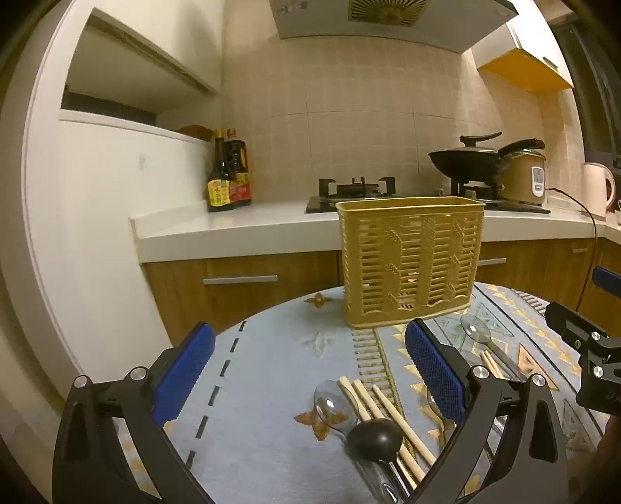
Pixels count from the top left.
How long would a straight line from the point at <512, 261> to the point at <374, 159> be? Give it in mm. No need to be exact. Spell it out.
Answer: Six hundred fifty-six millimetres
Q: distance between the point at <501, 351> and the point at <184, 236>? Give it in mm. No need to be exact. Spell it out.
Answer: Four hundred ninety-five millimetres
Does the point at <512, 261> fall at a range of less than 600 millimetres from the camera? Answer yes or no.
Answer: Yes
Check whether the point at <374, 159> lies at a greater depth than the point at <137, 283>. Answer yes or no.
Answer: Yes
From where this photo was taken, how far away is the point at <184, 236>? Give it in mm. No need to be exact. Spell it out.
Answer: Three hundred eighty millimetres
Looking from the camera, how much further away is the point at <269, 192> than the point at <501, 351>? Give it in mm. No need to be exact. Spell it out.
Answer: Seven hundred thirty-six millimetres
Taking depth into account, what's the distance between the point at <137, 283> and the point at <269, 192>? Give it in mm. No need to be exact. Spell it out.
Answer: Six hundred forty-five millimetres
